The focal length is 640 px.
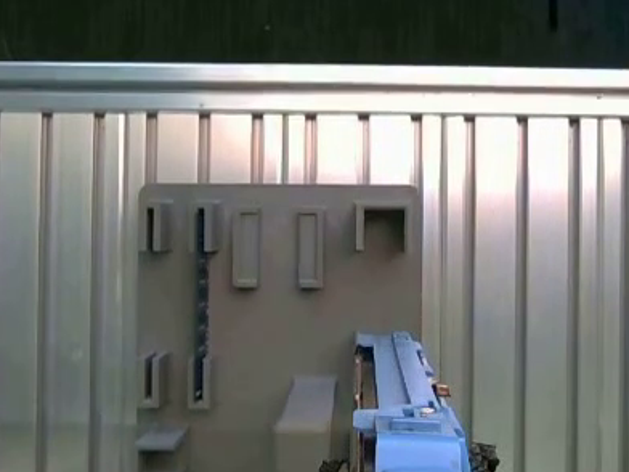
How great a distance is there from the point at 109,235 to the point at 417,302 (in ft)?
0.767

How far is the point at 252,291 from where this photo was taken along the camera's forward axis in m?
0.467

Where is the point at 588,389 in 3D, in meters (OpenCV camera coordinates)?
(0.205, 0.115, 0.460)

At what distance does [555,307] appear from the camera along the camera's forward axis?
462 mm

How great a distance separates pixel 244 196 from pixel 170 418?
0.169m

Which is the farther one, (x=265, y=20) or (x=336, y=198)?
(x=265, y=20)

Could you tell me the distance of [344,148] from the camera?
47.3 centimetres

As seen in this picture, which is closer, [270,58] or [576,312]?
[576,312]

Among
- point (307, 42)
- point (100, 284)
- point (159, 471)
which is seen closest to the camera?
point (159, 471)

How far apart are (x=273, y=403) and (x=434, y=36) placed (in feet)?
3.249

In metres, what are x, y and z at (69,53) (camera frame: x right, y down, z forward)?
(-0.493, -0.369, 1.314)

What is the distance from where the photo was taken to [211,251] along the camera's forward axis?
456 mm

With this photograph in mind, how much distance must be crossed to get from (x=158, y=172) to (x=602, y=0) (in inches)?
44.47

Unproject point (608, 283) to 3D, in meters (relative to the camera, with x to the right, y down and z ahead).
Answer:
(0.221, 0.036, 0.459)

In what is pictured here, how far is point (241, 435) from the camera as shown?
18.49 inches

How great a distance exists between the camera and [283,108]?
0.475 metres

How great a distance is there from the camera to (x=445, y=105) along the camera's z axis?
46.8cm

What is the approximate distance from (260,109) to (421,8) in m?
0.905

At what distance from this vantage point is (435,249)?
18.46 inches

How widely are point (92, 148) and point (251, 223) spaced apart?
0.441 feet

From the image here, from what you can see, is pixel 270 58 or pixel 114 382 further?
pixel 270 58

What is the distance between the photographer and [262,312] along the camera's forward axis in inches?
18.36

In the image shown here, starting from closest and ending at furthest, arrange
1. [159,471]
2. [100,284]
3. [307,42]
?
[159,471] → [100,284] → [307,42]
